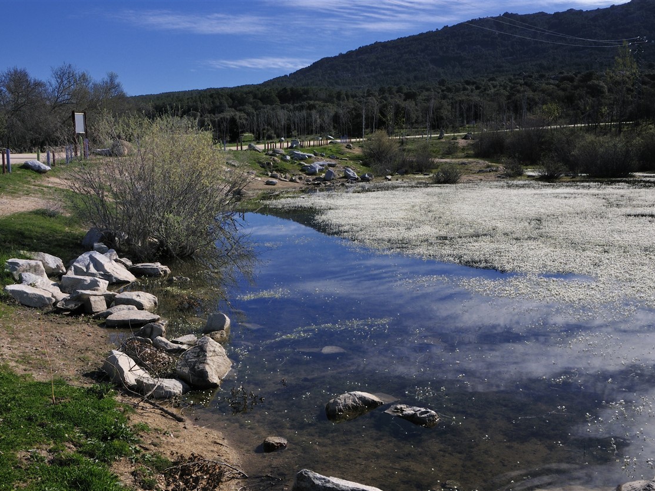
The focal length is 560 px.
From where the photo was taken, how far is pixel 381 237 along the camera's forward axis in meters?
22.0

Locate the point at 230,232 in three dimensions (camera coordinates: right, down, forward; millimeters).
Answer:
(-3914, -509, 22688)

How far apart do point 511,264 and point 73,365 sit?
12.3 m

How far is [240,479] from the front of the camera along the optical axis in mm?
6645

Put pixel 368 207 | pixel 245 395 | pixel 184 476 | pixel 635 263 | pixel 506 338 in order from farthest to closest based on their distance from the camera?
pixel 368 207 > pixel 635 263 > pixel 506 338 > pixel 245 395 > pixel 184 476

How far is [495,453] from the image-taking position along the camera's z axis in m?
7.13

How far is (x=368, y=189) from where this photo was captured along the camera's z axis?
42.5 m

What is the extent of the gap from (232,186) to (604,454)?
15.5m

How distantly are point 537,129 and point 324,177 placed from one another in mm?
26683

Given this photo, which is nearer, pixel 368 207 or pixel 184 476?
pixel 184 476

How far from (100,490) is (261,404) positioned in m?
3.36

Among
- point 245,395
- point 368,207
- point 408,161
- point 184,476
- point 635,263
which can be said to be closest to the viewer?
point 184,476

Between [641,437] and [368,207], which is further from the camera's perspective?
[368,207]

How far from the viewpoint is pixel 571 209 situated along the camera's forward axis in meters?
28.4

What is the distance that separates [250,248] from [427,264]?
7281 mm

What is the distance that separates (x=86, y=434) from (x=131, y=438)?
20.3 inches

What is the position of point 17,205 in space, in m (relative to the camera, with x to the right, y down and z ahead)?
(-11.42, -1.46, 20.91)

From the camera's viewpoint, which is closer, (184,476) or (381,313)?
(184,476)

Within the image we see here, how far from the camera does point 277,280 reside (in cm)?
1640

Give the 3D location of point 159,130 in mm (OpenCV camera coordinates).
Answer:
(-5379, -3686, 18100)

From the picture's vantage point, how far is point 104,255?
16.1m

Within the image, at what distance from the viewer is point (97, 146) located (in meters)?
20.8

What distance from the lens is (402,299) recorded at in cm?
1378
